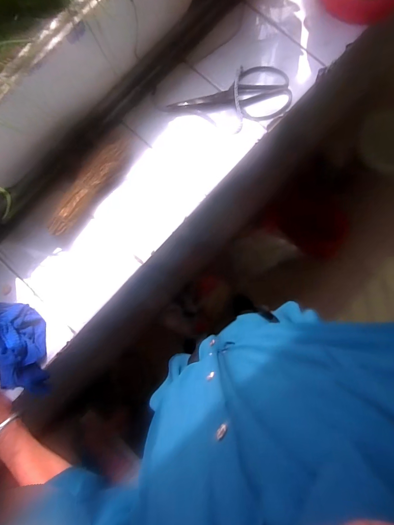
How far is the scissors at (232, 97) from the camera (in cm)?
48.8
